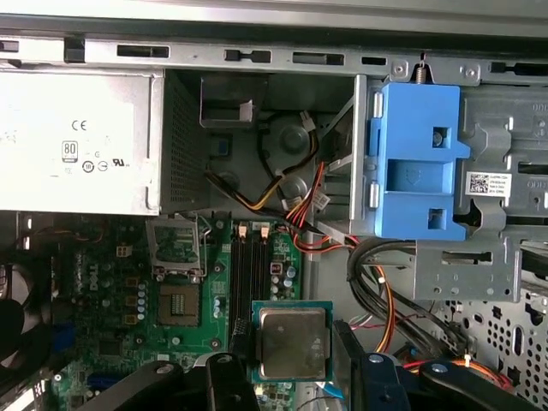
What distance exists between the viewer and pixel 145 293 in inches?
12.98

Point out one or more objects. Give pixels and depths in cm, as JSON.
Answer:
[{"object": "cpu", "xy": [293, 343], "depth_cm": 15.4}, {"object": "socket", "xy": [178, 303], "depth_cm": 33.1}, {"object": "blue drive bracket", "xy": [415, 163], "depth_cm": 18.3}]

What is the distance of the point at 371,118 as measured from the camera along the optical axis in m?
0.184

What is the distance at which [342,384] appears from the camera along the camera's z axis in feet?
0.402

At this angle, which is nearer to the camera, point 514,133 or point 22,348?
point 514,133

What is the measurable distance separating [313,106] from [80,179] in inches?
7.61

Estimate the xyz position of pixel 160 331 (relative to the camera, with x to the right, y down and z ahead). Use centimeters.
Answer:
(-11.2, 12.0, 33.2)

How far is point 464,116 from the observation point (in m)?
0.183

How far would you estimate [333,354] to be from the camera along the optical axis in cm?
14.4

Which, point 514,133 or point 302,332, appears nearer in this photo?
point 302,332

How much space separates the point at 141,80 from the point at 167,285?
20.6cm

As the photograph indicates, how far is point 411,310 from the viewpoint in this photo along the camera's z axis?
1.119ft

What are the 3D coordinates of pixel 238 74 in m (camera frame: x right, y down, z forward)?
(-0.020, -0.074, 0.186)

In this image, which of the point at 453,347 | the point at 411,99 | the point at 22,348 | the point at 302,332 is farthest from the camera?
the point at 453,347

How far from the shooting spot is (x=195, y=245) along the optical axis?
0.312 m

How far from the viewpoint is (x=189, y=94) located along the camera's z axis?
24.4 centimetres

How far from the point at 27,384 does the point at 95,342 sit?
60 millimetres

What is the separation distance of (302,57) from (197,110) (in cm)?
12.2
